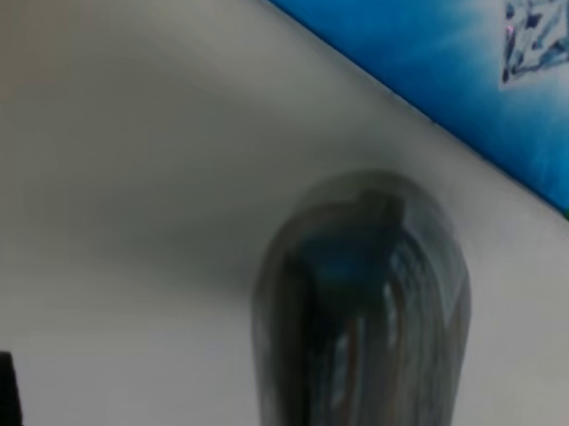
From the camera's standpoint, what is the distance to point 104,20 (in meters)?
0.19

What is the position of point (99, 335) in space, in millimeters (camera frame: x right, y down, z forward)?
(-52, 34, 210)

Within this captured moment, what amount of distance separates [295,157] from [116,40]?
0.178ft

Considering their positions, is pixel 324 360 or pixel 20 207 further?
pixel 20 207

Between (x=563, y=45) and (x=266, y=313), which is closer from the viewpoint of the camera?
(x=563, y=45)

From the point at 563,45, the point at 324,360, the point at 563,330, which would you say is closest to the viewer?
the point at 324,360

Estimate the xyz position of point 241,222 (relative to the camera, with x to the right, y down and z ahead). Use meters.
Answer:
(-0.011, 0.002, 0.197)

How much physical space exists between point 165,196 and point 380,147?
0.06 metres

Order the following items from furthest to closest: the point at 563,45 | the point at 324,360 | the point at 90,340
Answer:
1. the point at 90,340
2. the point at 563,45
3. the point at 324,360

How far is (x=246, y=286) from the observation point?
0.20 meters

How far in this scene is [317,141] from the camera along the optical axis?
0.19m

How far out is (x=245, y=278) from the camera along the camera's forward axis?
0.20 m

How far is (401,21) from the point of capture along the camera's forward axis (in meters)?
0.14

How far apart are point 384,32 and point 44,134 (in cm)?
10.2

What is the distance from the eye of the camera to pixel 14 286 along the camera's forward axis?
211mm

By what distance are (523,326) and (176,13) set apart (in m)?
0.12

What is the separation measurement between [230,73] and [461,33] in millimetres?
69

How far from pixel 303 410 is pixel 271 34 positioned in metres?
0.13

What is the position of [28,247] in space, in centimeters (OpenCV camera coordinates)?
(-7.0, 1.0, 20.8)

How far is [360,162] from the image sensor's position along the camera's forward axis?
7.45 inches

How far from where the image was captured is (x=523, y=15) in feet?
0.45

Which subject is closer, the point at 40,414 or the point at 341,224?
the point at 341,224

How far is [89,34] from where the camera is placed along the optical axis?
0.631 feet
